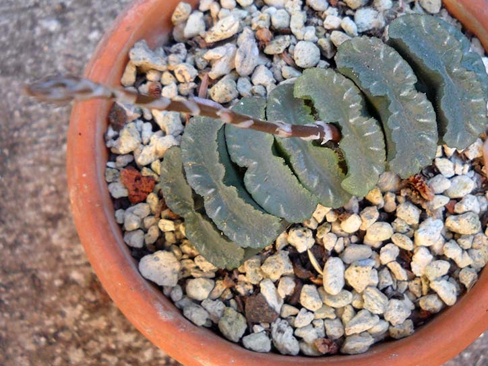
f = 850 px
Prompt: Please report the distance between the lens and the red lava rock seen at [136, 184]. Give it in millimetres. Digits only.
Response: 197

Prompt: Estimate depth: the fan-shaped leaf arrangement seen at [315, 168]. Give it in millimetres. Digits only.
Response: 183

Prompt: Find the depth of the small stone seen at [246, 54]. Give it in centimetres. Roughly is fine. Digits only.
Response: 20

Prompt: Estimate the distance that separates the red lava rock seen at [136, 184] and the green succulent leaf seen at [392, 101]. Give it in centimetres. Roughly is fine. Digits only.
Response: 6

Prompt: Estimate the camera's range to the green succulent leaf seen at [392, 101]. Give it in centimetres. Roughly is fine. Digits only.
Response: 18

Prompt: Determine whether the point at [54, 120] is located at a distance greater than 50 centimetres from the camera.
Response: no

